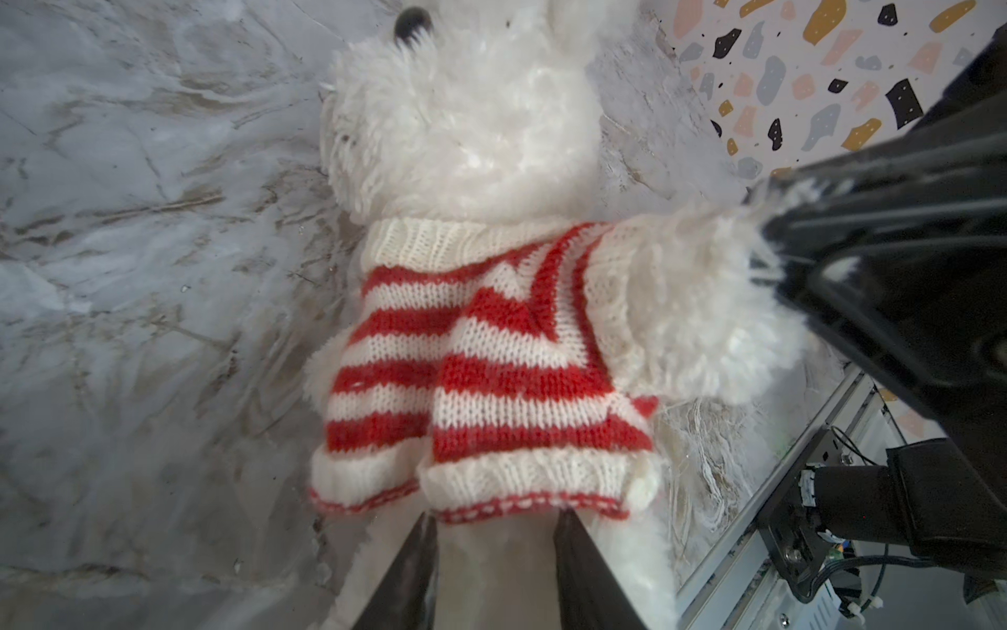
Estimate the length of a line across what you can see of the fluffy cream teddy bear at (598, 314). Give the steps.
True span ≈ 12.0 cm
Endpoints: (359, 313), (799, 315)
Span in the image = √((799 − 359)² + (315 − 313)²) = 440 px
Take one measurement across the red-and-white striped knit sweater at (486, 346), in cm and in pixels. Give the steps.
True span ≈ 7.9 cm
Endpoints: (484, 518), (488, 228)
Span in the image = √((488 − 484)² + (518 − 228)²) = 290 px
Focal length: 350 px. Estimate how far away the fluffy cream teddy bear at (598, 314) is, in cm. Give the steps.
Depth = focal length × true span ÷ span in the image = 350 × 12.0 ÷ 440 = 9.5 cm
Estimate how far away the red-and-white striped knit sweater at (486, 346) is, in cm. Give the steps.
Depth = focal length × true span ÷ span in the image = 350 × 7.9 ÷ 290 = 9.5 cm
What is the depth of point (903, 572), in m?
0.42
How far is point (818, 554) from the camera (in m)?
0.34
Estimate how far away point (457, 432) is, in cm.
9.0
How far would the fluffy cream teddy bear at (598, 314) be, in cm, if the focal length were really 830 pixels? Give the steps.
Depth = focal length × true span ÷ span in the image = 830 × 12.0 ÷ 440 = 22.6 cm
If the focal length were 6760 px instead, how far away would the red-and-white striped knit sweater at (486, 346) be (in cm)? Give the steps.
Depth = focal length × true span ÷ span in the image = 6760 × 7.9 ÷ 290 = 184.2 cm
